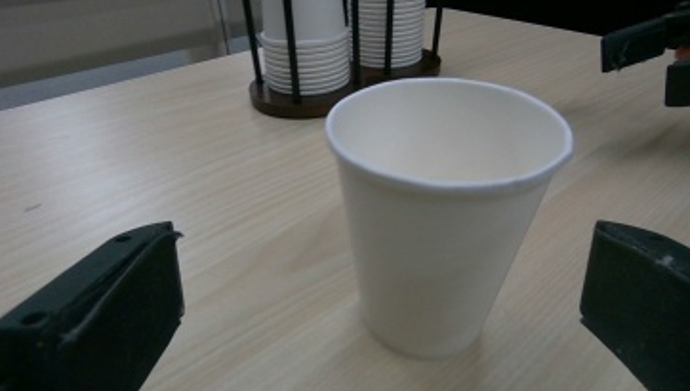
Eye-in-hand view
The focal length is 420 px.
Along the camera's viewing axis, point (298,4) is 13 in out.
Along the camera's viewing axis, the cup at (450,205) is 4 in out.
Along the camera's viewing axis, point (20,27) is 51 in out.
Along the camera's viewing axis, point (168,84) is 17 in out.
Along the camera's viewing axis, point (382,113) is 6 in out.
